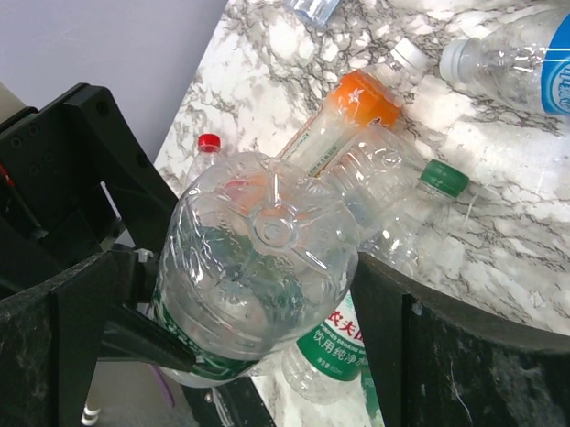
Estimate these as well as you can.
> Answer false or true: in the wrist camera view, the gripper is to the left of the blue-labelled bottle located at column 551, row 64.
true
> If the aim is to nudge the blue-labelled bottle located at column 551, row 64 so it ends up further from the green label located at column 219, row 367, should the gripper contact the blue-labelled bottle located at column 551, row 64 on its right or left side from the camera's perspective?
left
